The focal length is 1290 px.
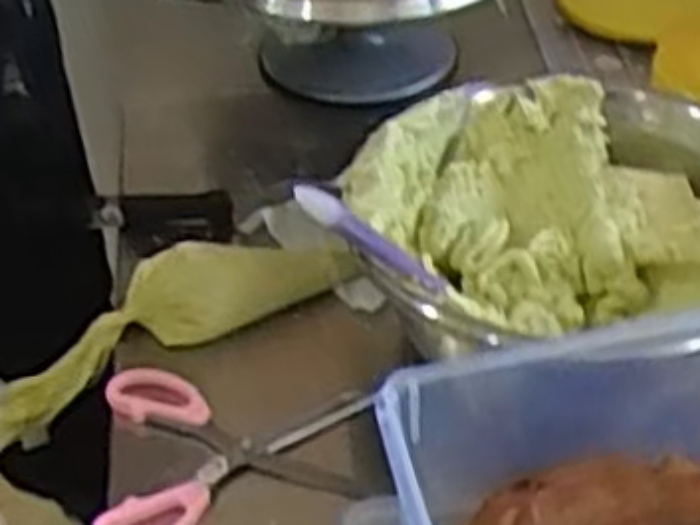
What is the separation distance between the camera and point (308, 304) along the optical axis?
0.92m

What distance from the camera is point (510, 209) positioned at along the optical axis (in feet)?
3.04

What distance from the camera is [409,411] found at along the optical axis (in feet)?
2.28

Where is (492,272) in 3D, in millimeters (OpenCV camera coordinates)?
(98, 7, 884)

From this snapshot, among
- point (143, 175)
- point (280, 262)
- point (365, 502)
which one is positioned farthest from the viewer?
point (143, 175)

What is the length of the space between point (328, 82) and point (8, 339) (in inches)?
15.01

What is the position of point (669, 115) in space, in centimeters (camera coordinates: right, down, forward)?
(22.1, -10.2, 88.5)

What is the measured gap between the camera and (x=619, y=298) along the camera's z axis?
0.89 m

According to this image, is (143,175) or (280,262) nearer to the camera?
(280,262)

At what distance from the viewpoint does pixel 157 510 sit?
779 millimetres

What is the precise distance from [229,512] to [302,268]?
0.20 m

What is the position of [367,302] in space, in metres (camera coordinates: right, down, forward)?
(0.013, 0.028, 0.919)

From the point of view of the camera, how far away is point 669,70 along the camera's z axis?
108.9 cm

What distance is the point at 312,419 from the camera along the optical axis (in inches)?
32.89

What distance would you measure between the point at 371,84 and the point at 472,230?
0.35m

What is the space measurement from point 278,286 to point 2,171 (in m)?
0.28

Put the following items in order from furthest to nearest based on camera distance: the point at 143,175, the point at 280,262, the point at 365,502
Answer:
the point at 143,175, the point at 280,262, the point at 365,502

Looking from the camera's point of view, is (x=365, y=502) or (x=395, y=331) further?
(x=395, y=331)

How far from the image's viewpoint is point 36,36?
42.20 inches

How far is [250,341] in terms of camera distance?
3.003 feet

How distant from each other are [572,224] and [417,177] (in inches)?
4.76

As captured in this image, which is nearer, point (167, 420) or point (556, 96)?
point (167, 420)

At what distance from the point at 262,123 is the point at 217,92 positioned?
0.261 feet
